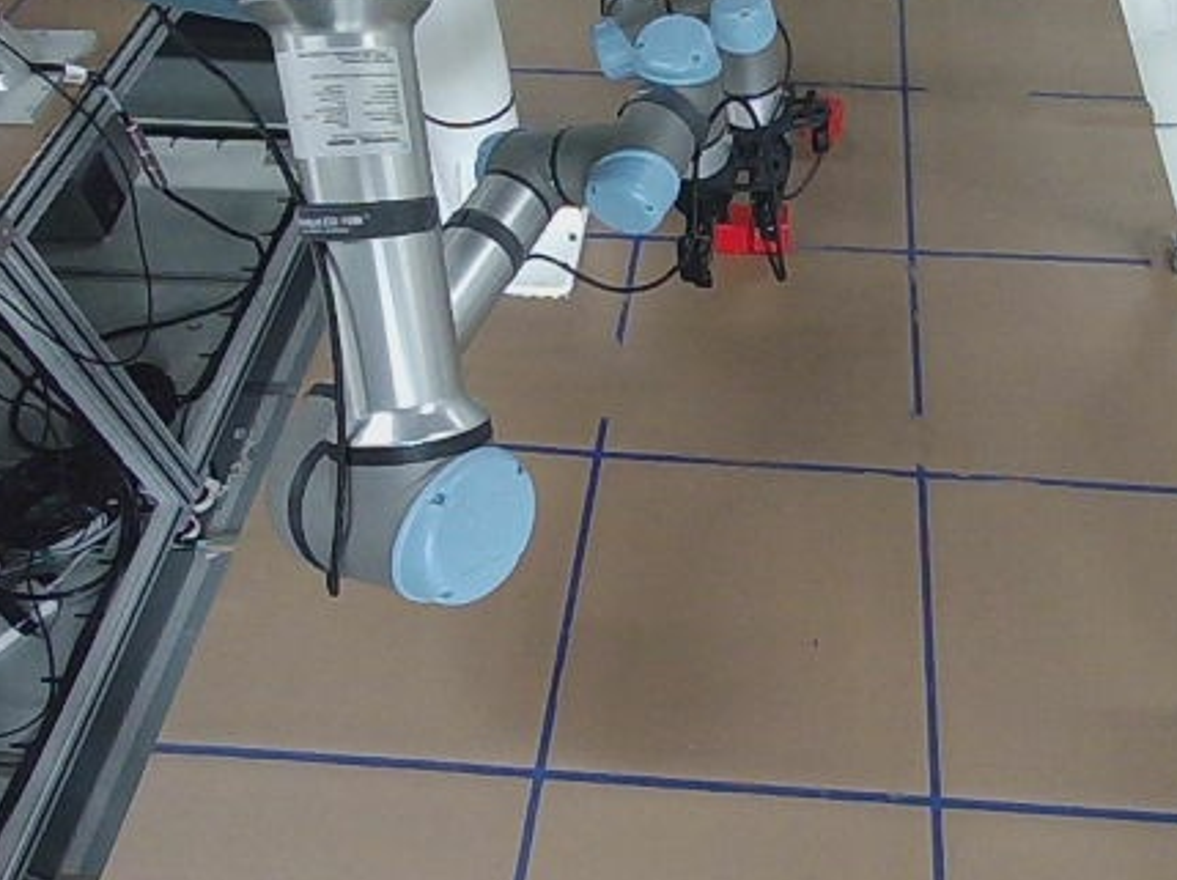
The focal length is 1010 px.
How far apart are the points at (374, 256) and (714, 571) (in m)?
0.596
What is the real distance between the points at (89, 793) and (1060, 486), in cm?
179.3
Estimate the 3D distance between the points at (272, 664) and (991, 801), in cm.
76.7
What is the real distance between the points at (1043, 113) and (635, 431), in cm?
91.4
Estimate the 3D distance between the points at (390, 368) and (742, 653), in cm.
54.6
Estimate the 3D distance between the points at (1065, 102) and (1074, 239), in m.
0.332
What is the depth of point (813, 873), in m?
0.965
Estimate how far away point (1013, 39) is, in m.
1.786
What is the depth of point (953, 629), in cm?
111.6
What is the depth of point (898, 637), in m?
1.112
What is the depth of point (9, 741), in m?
1.793
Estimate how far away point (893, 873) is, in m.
0.968
